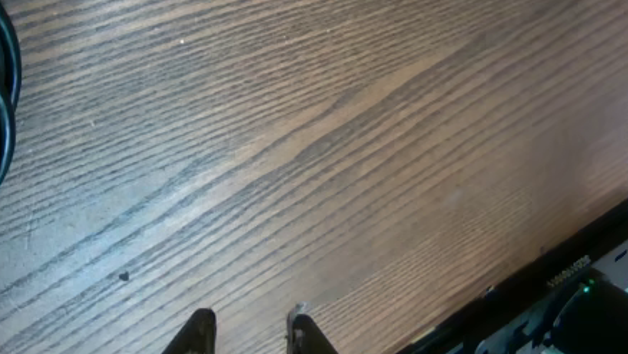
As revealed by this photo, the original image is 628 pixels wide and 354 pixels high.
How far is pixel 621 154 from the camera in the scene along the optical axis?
0.39 metres

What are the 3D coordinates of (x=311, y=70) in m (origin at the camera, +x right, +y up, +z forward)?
(-0.002, 0.045, 0.197)

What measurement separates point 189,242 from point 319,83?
0.292ft

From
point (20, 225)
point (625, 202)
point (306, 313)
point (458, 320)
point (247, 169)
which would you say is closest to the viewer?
point (20, 225)

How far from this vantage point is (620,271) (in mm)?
412

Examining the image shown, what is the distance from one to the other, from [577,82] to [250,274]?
9.39 inches

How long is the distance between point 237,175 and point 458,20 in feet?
0.43

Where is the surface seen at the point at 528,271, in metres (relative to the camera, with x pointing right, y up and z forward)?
(0.164, -0.073, 0.383)

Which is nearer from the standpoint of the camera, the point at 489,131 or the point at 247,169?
the point at 247,169

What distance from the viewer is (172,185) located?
7.20 inches

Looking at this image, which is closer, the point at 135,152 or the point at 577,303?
the point at 135,152

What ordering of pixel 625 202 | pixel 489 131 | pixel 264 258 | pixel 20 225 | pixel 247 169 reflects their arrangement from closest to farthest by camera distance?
pixel 20 225
pixel 247 169
pixel 264 258
pixel 489 131
pixel 625 202

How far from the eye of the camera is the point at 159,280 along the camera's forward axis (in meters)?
0.20

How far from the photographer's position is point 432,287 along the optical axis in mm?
323

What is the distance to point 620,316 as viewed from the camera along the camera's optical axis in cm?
33.4

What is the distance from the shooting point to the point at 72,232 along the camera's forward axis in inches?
6.59

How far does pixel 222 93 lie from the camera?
179mm

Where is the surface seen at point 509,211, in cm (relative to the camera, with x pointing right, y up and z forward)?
(13.2, -2.3, 33.5)

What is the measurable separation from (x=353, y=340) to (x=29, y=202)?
0.21 metres

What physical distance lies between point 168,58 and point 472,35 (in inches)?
6.12

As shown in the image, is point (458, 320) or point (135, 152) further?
point (458, 320)

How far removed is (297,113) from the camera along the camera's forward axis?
0.663 ft

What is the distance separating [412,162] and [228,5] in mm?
136
